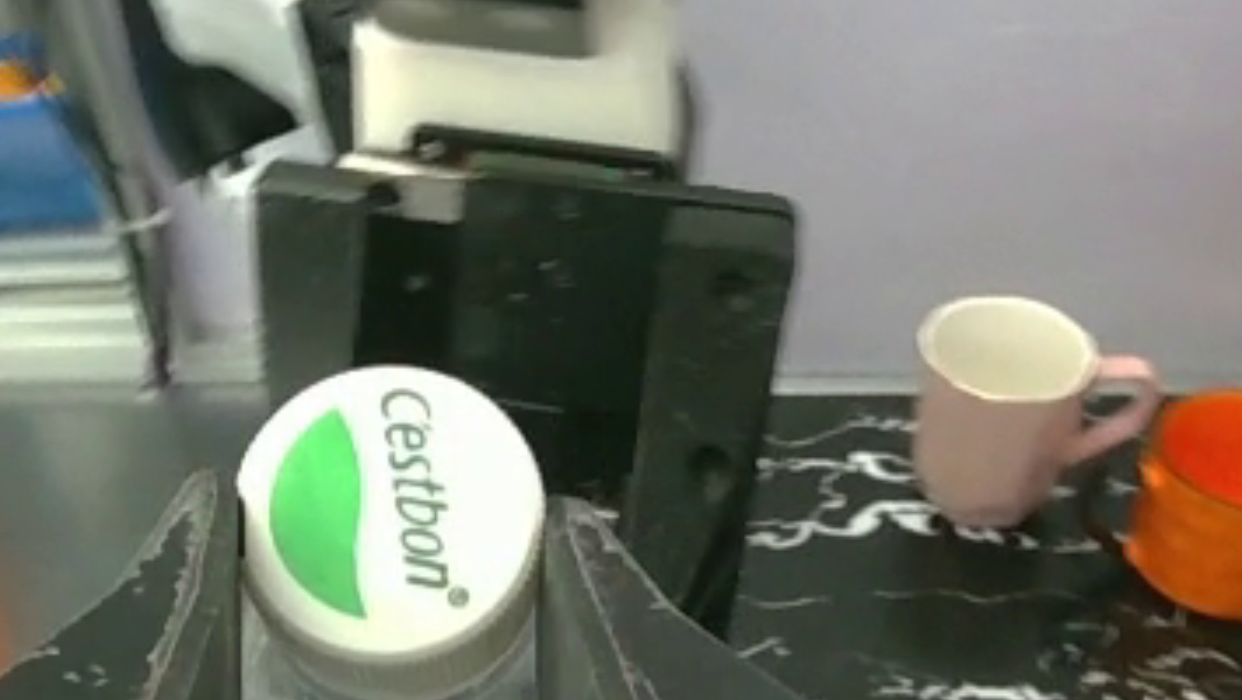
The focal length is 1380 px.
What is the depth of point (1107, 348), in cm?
87.4
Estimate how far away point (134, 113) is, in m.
0.855
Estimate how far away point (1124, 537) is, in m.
0.723
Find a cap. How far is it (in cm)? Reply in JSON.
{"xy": [390, 484], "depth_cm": 13.6}
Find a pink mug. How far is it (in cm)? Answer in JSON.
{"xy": [1012, 369], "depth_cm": 71.7}
